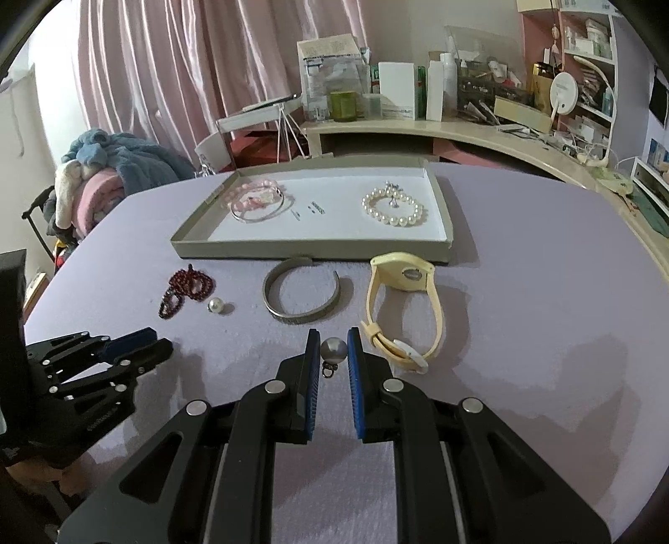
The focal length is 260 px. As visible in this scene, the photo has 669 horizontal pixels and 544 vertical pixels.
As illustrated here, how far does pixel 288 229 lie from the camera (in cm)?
28.0

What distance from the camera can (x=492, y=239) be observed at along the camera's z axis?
0.233 meters

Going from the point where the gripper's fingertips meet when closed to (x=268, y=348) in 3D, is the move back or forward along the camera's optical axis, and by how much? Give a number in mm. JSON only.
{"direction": "forward", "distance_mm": 50}

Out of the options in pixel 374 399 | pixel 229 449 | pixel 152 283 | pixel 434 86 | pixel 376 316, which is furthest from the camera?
pixel 434 86

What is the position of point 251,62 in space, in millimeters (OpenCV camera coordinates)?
(-340, -864, 758)

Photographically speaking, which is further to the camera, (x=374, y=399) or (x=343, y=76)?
(x=343, y=76)

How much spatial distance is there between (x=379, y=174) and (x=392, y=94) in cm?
48.7

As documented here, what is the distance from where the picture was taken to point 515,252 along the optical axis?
8.53 inches

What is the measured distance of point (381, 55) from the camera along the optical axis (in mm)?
740

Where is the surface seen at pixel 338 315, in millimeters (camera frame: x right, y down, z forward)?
(3, 32, 194)

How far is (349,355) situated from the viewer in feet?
0.332

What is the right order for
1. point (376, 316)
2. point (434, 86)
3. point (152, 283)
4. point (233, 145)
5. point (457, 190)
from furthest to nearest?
point (233, 145), point (434, 86), point (457, 190), point (152, 283), point (376, 316)

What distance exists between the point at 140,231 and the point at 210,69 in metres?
0.878

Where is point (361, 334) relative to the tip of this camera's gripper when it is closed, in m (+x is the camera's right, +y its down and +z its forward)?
(0.018, 0.007, 0.050)

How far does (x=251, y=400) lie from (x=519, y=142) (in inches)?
32.32

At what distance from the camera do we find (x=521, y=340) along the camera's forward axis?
153 millimetres

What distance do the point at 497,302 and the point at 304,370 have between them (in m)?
0.172

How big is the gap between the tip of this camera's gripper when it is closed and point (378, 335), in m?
0.037

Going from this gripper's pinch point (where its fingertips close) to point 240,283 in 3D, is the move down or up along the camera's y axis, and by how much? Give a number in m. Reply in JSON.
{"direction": "up", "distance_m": 0.026}

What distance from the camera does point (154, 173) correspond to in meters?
0.873

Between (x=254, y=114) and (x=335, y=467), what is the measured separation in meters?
0.762

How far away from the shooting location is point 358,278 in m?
0.217

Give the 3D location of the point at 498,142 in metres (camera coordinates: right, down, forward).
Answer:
(0.435, -0.344, 0.517)

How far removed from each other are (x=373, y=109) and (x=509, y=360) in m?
0.765

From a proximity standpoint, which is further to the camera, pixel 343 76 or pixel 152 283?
pixel 343 76

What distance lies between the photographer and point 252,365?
0.561 ft

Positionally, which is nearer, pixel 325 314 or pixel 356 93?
pixel 325 314
